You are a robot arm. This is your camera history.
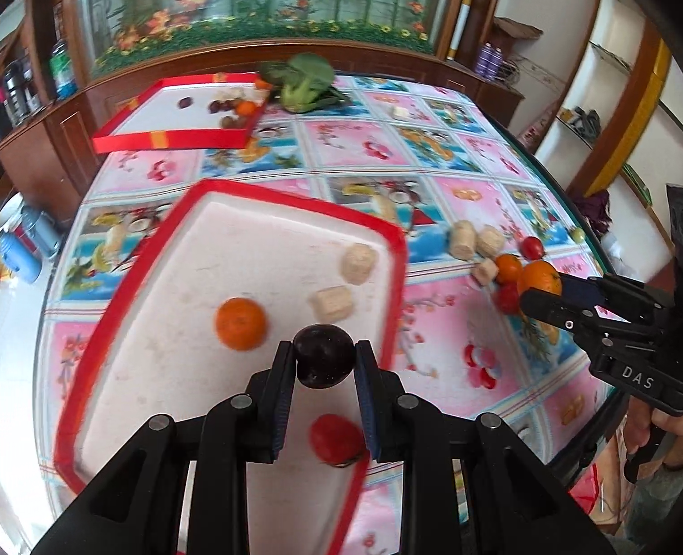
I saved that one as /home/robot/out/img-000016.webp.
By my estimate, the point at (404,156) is 35.6 centimeters from the camera.
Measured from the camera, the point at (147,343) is 17.0 centimeters away.
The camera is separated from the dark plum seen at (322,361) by 10.7 centimeters.
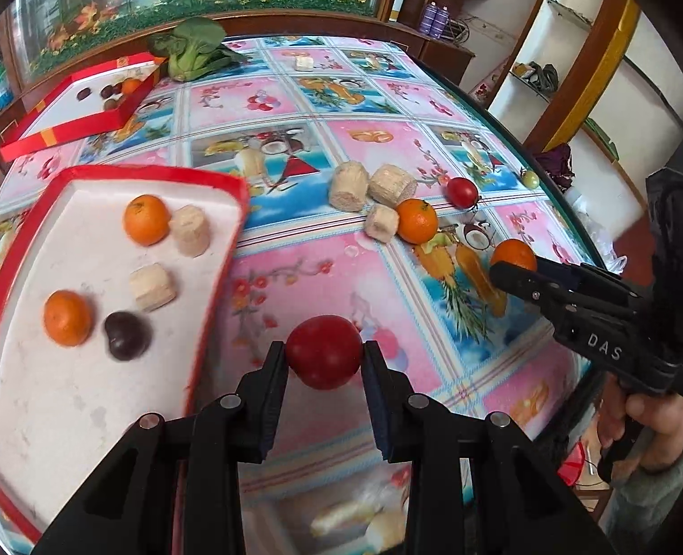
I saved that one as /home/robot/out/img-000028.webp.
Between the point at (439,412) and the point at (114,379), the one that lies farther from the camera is the point at (114,379).
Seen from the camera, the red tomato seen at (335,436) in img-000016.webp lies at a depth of 14.2 centimeters.
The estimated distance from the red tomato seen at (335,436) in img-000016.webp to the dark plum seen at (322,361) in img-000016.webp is 6.8 centimeters.
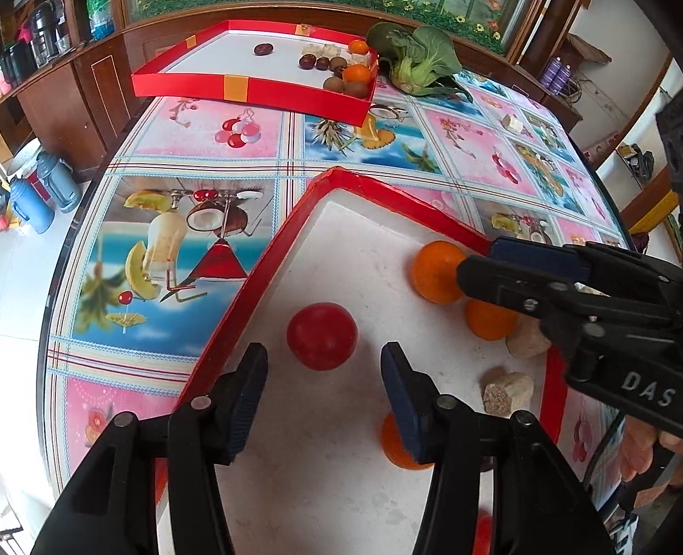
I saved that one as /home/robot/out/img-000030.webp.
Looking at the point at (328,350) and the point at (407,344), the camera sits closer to the point at (328,350).
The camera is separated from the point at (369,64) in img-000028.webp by 41.6 centimeters.
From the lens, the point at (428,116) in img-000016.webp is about 47.1 centimeters away.
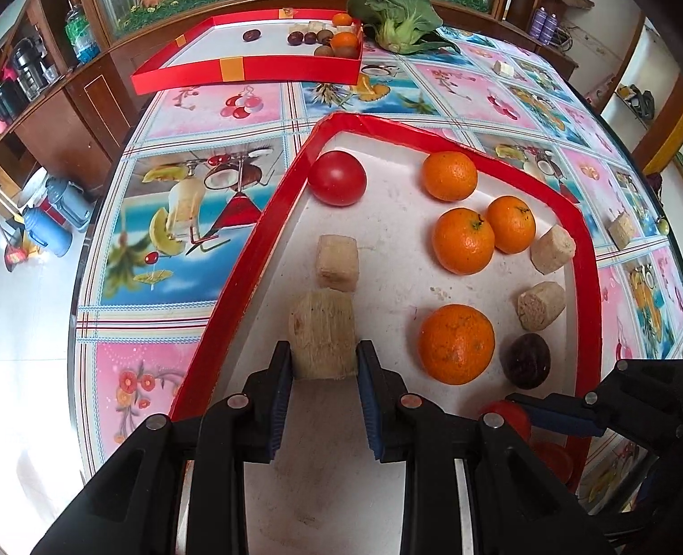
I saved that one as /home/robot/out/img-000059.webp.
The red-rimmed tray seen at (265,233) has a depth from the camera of 12.5 centimeters.
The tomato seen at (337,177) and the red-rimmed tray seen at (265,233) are 4.9 centimeters apart.
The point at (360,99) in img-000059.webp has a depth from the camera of 21.5 centimeters.
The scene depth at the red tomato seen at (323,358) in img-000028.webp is 10.2 centimeters.
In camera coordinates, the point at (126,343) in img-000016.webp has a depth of 16.5 centimeters.
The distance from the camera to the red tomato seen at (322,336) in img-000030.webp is 11.7 centimeters.
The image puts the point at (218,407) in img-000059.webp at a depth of 7.2 centimeters.
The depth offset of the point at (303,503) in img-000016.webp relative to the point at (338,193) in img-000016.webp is -15.8 centimeters.
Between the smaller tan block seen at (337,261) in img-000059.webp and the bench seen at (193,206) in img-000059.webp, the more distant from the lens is the bench.
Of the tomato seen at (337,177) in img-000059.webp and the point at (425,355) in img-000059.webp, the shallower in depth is the point at (425,355) in img-000059.webp.
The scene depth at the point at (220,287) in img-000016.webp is 20.8 centimeters.
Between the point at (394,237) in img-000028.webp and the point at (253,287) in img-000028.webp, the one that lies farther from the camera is the point at (394,237) in img-000028.webp.
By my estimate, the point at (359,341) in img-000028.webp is 11.3 centimeters from the camera.
